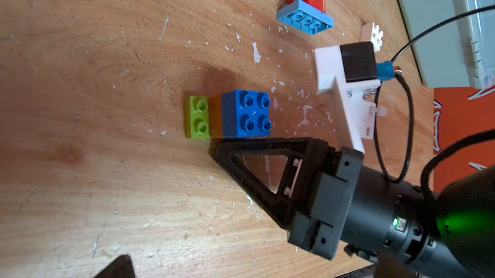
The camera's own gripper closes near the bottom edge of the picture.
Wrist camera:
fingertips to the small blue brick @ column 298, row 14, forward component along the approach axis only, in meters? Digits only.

0.219

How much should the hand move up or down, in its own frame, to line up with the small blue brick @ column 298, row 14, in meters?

0.072 up

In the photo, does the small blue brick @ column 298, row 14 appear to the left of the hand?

No

